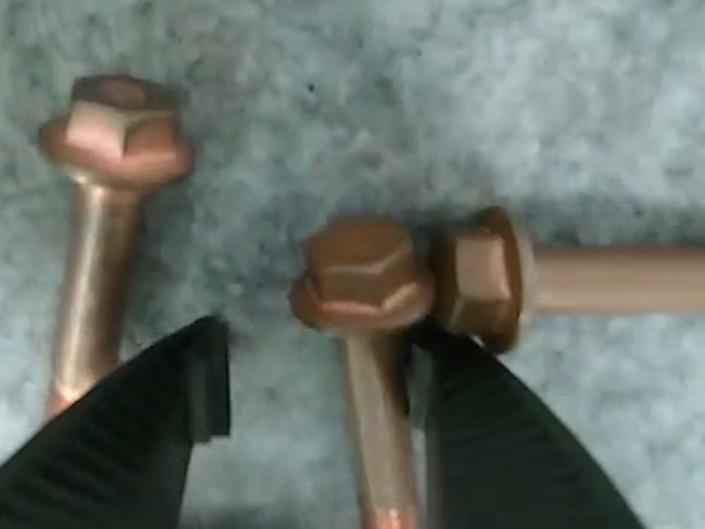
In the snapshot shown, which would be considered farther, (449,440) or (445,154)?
(445,154)

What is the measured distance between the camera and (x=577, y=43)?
0.356 feet

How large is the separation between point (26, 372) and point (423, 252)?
6.7 cm

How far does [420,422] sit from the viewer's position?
0.383 ft

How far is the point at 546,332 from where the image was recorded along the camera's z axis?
0.128 metres

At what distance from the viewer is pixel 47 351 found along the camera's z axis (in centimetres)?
12.2

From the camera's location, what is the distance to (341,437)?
0.134 m

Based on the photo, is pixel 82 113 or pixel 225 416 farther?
pixel 225 416

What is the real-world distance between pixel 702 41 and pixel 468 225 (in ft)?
0.132

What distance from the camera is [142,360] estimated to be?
0.111 m

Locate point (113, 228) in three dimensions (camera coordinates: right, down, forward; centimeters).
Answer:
(-3.2, -0.5, 10.2)

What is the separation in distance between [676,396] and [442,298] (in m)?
0.050

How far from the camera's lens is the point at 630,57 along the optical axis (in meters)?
0.110

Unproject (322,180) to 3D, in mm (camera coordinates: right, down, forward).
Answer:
(-4, -12, 114)

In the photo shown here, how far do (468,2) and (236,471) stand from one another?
8.5 cm

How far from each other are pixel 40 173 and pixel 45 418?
0.040 metres

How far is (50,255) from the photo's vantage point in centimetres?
11.5

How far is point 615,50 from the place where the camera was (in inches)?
4.31

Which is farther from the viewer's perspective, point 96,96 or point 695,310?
point 695,310

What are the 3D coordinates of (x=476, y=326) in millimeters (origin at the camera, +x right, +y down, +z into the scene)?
(17, 8, 110)
